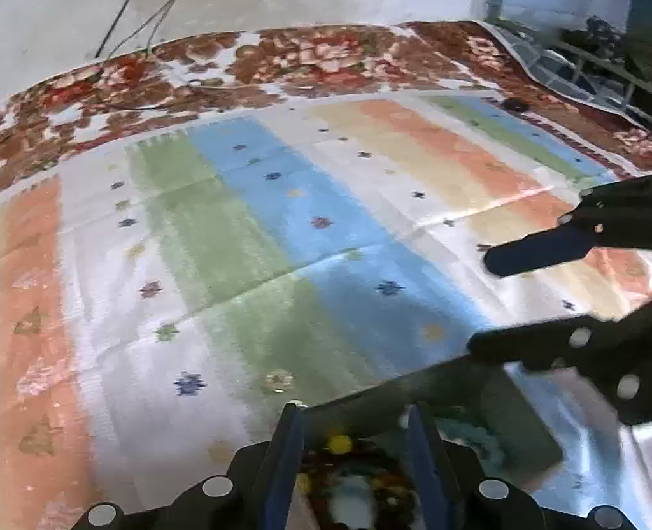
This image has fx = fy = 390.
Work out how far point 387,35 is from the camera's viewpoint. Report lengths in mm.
978 millimetres.
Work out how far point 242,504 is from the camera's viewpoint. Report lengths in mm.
71 millimetres.
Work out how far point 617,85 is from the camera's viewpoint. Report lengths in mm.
969 millimetres.
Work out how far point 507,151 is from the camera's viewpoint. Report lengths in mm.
637 millimetres.
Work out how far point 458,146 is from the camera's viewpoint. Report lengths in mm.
619 millimetres.
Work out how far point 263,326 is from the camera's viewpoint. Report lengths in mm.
315 millimetres.
